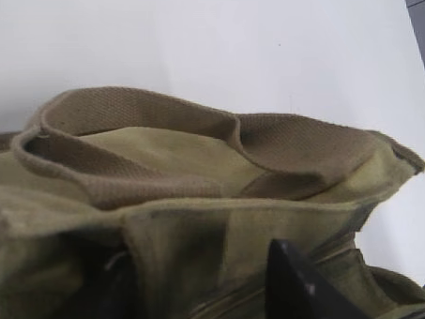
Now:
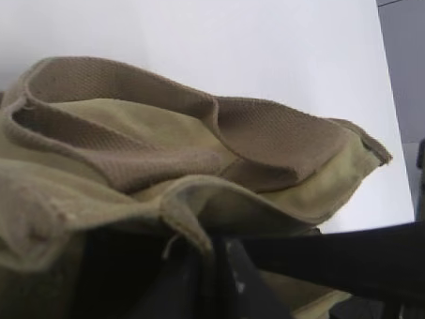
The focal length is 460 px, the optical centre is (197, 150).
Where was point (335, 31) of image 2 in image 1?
[364, 37]
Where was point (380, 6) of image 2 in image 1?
[410, 6]
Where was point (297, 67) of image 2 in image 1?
[327, 78]
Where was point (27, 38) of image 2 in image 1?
[48, 76]
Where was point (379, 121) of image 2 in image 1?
[421, 126]
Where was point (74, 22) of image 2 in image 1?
[93, 56]
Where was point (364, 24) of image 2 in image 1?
[394, 28]
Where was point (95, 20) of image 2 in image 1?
[114, 51]
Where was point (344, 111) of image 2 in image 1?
[382, 118]
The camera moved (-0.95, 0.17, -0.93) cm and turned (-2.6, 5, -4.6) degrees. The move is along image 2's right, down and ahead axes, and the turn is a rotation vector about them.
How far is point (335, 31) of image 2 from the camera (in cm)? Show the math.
Match in image 1: (364, 37)
Lens distortion: small
With the camera's turn undone = (364, 37) rotated by (2.6, -5, 4.6) degrees = (331, 30)
Parallax in x = 331 − 335 = -4 px, too small to triangulate
Depth ≈ 57.6 cm
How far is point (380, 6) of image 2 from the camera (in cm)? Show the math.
Match in image 1: (410, 6)
Lens distortion: small
With the camera's turn undone = (410, 6) rotated by (2.6, -5, 4.6) degrees = (377, 4)
Parallax in x = 377 − 380 = -3 px, too small to triangulate
Depth ≈ 70.9 cm
